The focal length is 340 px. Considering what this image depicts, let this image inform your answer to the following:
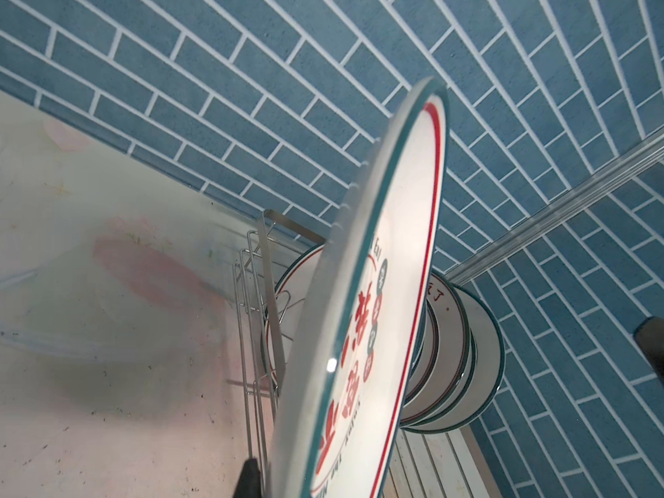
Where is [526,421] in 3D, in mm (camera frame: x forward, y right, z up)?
(737, 375, -321)

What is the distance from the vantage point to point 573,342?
2.423 feet

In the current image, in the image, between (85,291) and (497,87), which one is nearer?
(85,291)

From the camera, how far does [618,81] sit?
64.7cm

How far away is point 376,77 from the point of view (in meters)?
0.519

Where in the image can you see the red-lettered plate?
[374, 336]

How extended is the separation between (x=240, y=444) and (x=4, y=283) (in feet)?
0.867

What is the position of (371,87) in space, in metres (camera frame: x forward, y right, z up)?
(0.528, 0.050, 0.215)

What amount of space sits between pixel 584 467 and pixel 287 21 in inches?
32.26

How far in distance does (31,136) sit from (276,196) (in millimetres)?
364

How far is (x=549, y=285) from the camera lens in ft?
2.631

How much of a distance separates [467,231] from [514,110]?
264 millimetres

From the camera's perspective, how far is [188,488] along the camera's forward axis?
271mm

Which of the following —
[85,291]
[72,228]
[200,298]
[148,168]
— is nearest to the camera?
[85,291]

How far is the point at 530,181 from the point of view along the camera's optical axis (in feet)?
2.501

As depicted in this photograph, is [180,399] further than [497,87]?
No

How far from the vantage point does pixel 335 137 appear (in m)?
0.566

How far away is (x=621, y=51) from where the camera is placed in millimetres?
609
